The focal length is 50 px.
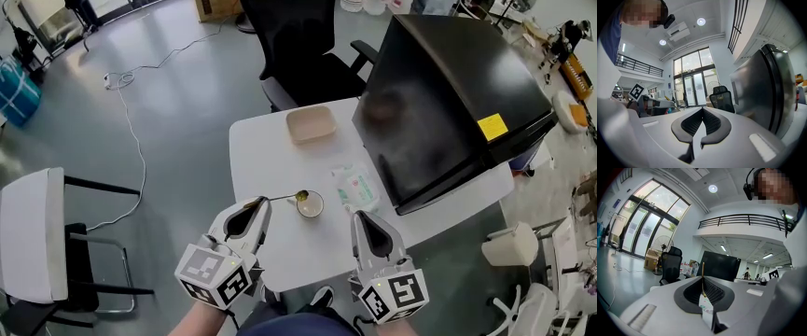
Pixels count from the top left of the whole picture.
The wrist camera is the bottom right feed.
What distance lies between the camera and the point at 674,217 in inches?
93.26

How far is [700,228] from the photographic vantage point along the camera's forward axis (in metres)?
3.301

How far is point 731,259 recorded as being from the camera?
38.5 centimetres

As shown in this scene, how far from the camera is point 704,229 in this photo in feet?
9.028

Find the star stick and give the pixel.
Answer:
[702, 273]

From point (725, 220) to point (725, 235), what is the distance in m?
1.012

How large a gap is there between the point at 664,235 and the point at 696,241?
2.111m

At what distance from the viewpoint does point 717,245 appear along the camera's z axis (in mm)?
4042

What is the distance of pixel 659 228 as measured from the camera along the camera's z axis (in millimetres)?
2007

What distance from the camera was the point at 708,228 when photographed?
259.9 cm

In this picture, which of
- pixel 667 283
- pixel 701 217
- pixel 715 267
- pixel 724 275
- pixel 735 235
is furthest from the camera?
pixel 701 217

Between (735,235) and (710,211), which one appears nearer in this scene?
(735,235)

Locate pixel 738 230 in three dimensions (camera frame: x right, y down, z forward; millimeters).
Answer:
(1431, -819, 1556)

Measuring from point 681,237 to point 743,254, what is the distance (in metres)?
4.997

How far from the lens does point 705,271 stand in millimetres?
488

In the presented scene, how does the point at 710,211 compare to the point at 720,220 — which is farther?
the point at 710,211

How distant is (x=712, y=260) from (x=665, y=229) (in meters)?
3.030

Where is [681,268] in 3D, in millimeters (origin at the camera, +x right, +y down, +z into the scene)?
(-995, 786, 2229)
